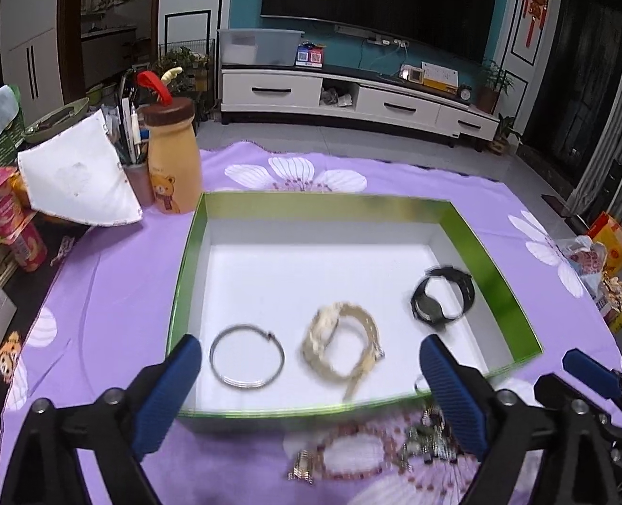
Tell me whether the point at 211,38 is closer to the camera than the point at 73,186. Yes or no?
no
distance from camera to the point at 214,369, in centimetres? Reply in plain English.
About 21cm.
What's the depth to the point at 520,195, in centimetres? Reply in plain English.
Approximately 161cm.
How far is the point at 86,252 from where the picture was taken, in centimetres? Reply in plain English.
About 27cm from the camera.
